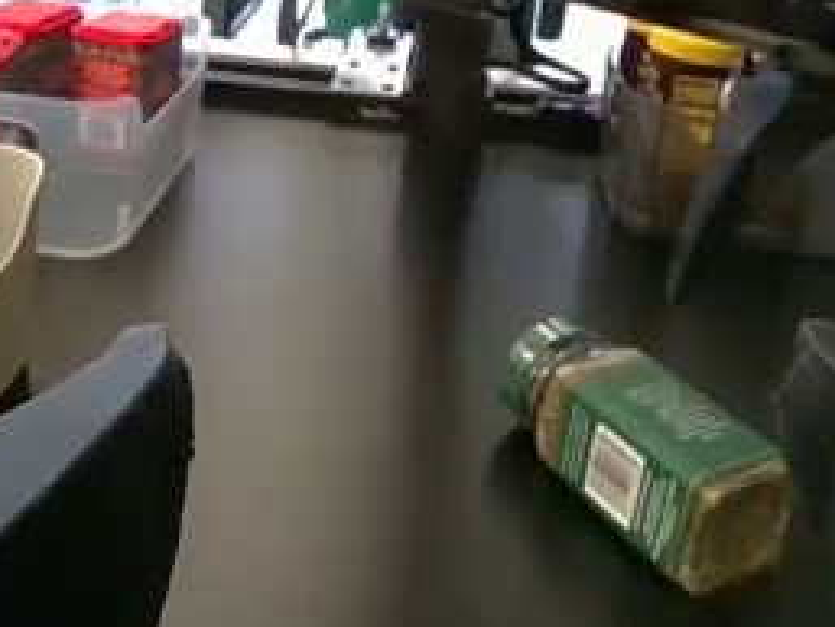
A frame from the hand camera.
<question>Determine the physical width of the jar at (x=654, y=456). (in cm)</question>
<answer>Around 5.5 cm across.</answer>
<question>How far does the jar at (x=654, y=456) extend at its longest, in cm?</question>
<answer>Probably 11.1 cm.</answer>
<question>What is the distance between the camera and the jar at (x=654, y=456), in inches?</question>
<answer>Around 13.3 in.</answer>
